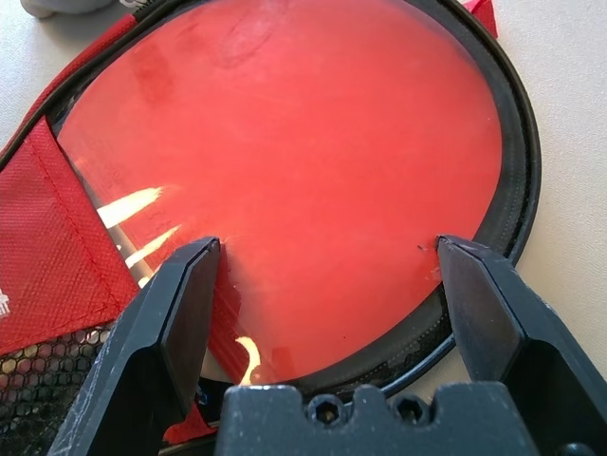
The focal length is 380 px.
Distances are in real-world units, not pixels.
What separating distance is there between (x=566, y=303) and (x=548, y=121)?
0.224 ft

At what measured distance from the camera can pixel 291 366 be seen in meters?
0.114

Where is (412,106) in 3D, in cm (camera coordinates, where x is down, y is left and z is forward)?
(-4.4, -4.1, 13.5)

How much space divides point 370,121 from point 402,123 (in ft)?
0.038

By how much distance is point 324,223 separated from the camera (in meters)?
0.126

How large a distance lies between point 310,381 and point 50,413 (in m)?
0.080

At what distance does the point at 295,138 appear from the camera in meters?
0.134

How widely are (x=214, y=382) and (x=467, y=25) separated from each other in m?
0.159

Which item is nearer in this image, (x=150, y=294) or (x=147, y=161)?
(x=150, y=294)

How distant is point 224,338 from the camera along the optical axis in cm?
11.8

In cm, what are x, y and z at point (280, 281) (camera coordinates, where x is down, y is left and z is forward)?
(1.7, 0.6, 12.1)

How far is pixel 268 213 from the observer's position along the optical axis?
5.04 inches

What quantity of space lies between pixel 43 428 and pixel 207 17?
0.517ft

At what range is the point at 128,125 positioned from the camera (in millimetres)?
142

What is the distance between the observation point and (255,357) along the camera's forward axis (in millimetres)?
116

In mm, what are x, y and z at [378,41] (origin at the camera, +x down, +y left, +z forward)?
(-71, -31, 142)

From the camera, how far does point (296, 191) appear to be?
0.129m

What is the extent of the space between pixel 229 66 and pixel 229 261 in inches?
3.04

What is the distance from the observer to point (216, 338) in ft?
0.389

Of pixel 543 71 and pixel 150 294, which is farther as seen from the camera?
pixel 543 71
